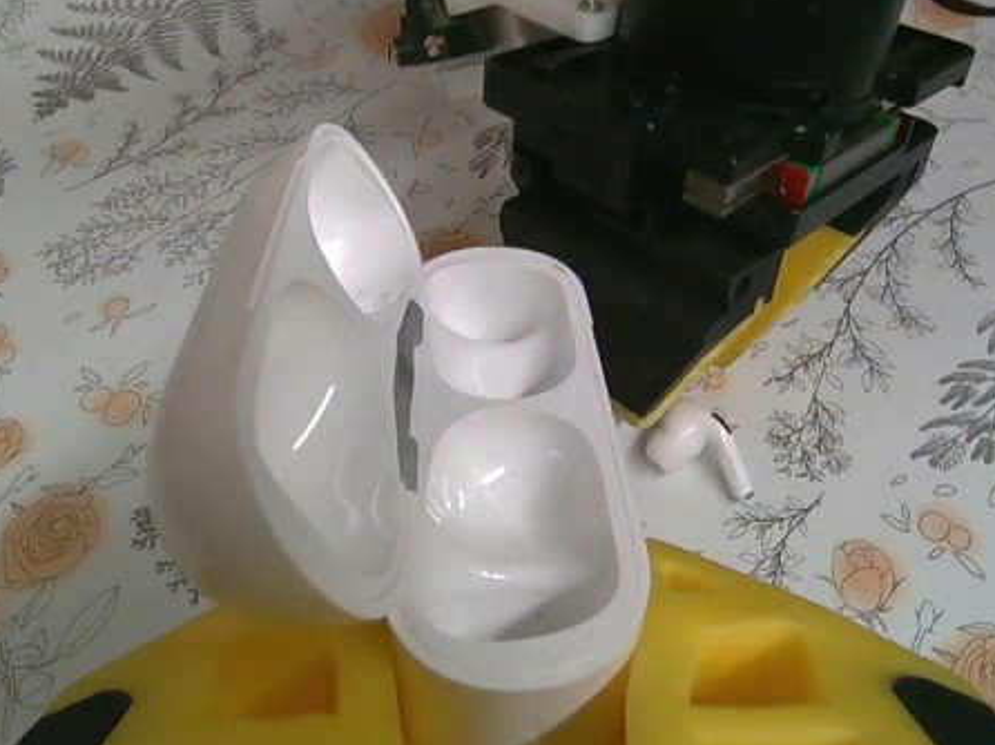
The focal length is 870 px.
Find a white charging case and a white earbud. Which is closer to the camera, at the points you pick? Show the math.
White charging case: at (494, 545), depth: about 7.6 cm
White earbud: at (692, 424), depth: about 24.6 cm
Comparison: 7.6 < 24.6
Closer to the camera: white charging case
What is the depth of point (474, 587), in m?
0.072
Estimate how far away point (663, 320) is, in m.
0.178
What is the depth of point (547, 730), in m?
0.065
